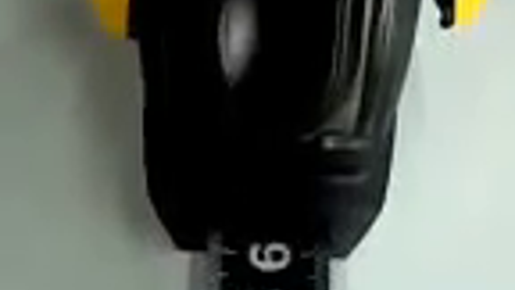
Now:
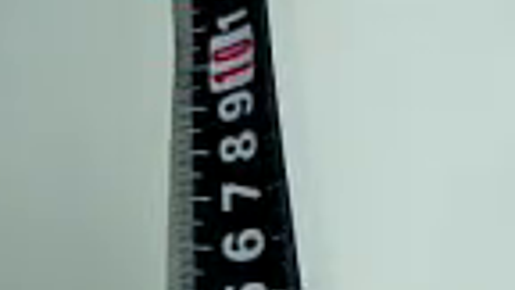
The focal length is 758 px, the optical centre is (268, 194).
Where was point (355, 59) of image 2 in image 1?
out of view
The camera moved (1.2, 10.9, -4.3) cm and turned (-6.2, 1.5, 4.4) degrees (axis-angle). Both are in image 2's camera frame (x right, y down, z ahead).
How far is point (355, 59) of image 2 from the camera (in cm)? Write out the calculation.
Match in image 1: out of view, so can't triangulate
Depth ~ 16.0 cm
